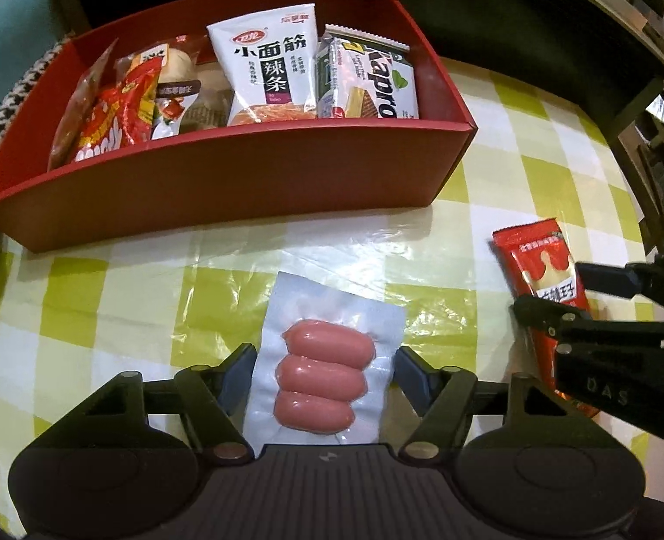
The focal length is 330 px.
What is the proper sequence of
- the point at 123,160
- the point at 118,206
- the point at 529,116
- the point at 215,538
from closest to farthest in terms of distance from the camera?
the point at 215,538 → the point at 123,160 → the point at 118,206 → the point at 529,116

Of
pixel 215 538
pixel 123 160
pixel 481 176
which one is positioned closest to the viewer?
pixel 215 538

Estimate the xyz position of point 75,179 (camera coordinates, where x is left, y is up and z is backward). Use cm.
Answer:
(12.1, 4.4, -11.4)

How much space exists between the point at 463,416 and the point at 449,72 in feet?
0.937

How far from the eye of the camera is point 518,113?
0.759 feet

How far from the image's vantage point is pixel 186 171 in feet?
0.430

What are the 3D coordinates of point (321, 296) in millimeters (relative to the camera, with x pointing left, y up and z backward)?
(5, -13, -155)

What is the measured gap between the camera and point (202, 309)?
16.4 centimetres

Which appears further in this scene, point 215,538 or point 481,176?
point 481,176

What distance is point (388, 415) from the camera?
15.0 centimetres

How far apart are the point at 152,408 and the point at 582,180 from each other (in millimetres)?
325

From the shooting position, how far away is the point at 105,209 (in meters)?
0.142

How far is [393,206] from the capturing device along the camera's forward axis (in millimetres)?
187

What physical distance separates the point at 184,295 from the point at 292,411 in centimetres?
8.6

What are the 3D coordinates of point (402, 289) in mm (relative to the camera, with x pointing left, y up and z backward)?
(-38, -10, -174)

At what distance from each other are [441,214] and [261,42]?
6.12 inches

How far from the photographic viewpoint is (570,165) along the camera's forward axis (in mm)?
216

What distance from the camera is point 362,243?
7.11 inches

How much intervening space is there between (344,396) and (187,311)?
0.094m

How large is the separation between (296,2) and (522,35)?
20.3cm

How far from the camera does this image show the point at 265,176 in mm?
146

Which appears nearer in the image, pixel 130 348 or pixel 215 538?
pixel 215 538

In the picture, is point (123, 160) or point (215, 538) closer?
point (215, 538)
